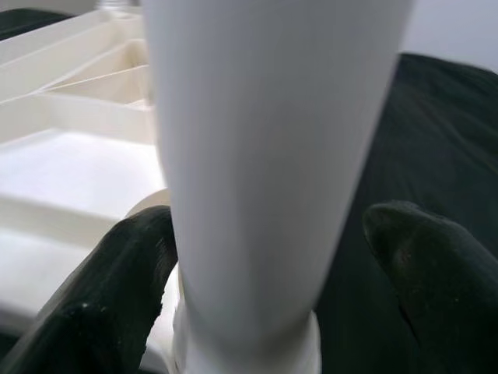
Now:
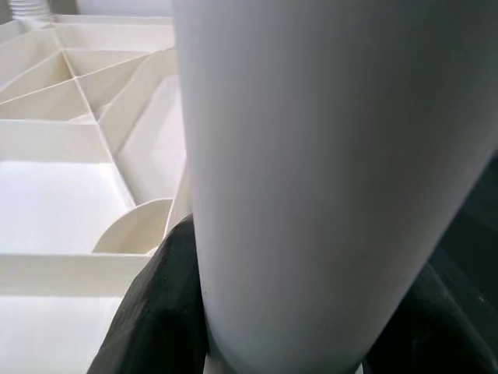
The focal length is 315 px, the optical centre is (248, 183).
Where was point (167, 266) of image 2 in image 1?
on the gripper
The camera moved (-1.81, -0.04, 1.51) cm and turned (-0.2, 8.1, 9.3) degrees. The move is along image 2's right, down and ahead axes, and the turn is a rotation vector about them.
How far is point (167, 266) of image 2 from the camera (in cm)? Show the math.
Same point in image 1: it moves with the camera, so can't triangulate
Depth: about 6.1 cm
